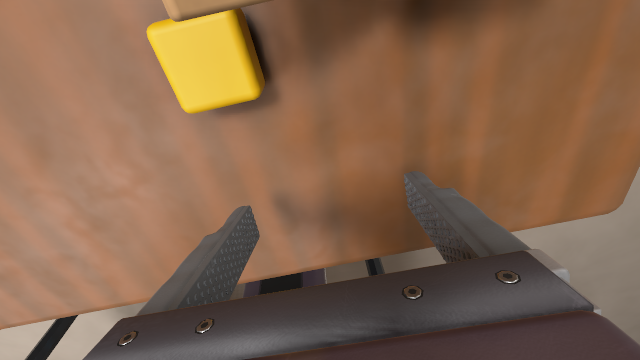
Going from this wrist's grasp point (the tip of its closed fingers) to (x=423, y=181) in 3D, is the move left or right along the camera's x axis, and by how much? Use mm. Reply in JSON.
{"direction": "right", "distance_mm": 51}

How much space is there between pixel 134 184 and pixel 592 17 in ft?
1.126

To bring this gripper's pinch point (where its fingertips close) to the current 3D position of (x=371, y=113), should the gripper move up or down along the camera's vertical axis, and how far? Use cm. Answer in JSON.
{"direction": "up", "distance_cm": 6.6}

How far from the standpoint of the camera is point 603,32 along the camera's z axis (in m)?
0.185

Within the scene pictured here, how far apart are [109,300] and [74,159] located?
17.2 cm

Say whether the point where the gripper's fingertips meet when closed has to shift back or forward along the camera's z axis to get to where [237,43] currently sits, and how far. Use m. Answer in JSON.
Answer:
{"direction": "back", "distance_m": 0.035}

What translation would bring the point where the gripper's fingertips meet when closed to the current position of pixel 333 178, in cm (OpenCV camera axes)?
(0.5, -1.8, 4.8)

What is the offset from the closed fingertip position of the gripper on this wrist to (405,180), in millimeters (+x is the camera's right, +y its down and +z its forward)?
(46, -17, -13)

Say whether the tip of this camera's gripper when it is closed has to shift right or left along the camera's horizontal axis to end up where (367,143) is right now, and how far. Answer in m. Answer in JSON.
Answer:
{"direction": "right", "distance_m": 0.031}

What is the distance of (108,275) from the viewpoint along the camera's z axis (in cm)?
27.8

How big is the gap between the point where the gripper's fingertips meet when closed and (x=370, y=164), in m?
0.063

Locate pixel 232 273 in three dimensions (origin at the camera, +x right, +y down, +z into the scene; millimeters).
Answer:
(-44, 47, 141)

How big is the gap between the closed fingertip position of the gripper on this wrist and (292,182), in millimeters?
58

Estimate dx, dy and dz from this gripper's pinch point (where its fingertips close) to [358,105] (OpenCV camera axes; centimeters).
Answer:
(2.2, -7.1, 1.7)

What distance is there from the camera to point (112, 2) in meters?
0.161

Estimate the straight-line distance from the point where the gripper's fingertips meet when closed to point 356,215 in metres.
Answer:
0.077

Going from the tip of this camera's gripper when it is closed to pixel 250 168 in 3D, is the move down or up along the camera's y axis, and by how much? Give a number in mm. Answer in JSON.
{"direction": "up", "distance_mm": 26}

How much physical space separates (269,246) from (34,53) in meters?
0.213

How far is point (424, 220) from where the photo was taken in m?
0.147

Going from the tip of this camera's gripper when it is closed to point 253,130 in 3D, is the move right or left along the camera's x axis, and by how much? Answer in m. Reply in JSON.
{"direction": "left", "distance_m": 0.055}
